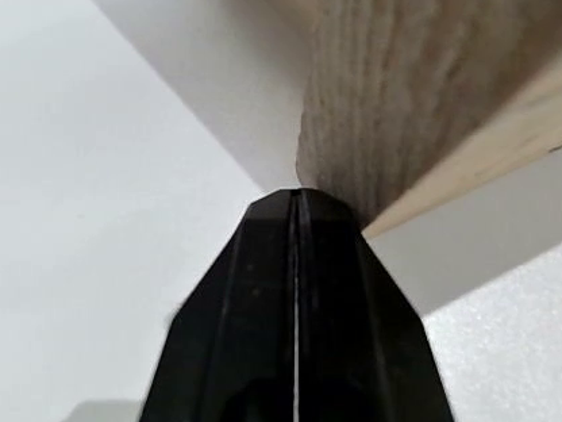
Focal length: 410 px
distance from camera to point (357, 75) (cm) = 6.0
point (106, 87) or point (478, 275) nearer camera = point (478, 275)
point (219, 45) vs point (478, 277) nearer = point (478, 277)
range point (478, 275) to point (219, 45) (cm) = 11.3
point (481, 403) depth from viewpoint (cm) = 9.8
point-to-point distance point (481, 403)–point (532, 238) (cm) = 4.7
